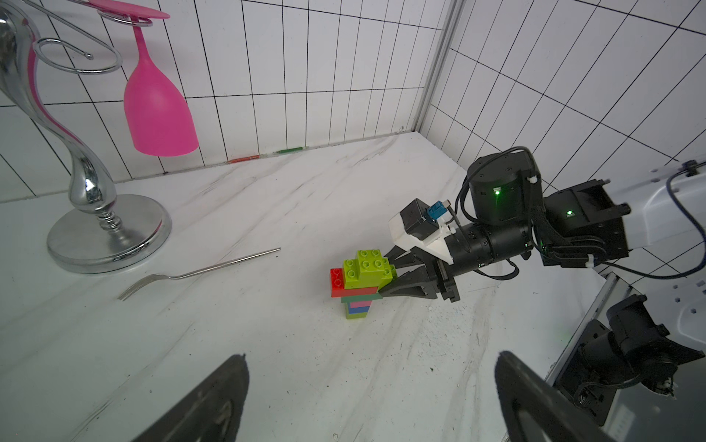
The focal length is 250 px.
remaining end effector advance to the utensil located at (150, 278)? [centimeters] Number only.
23.1
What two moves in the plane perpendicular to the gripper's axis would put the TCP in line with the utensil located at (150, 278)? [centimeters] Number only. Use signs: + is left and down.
(32.0, 14.8)
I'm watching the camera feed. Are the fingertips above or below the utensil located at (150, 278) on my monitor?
below
